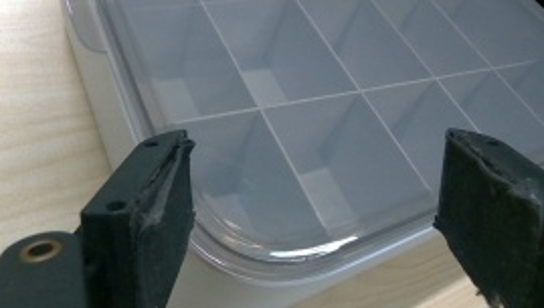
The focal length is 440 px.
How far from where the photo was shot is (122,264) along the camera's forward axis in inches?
2.74

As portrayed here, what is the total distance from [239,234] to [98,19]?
100 millimetres

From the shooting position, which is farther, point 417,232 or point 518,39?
point 518,39

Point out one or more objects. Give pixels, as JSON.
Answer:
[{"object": "box", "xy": [310, 57]}]

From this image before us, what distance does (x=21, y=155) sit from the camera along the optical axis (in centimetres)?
20.8

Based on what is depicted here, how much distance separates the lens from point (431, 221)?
0.162 meters

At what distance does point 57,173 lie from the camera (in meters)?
0.209

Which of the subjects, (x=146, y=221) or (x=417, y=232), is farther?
(x=417, y=232)

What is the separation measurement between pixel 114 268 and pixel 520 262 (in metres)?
0.067

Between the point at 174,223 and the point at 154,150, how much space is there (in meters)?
0.015

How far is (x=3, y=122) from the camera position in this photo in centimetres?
21.3

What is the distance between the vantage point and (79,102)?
234 mm

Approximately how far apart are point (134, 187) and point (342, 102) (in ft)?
0.483

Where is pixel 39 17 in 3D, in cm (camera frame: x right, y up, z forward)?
(-13.7, 8.0, 25.6)

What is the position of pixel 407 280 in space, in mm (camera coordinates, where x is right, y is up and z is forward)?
(75, -70, 244)

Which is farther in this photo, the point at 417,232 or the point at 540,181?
the point at 417,232

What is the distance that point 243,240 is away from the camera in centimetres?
12.9

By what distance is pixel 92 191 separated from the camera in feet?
0.690
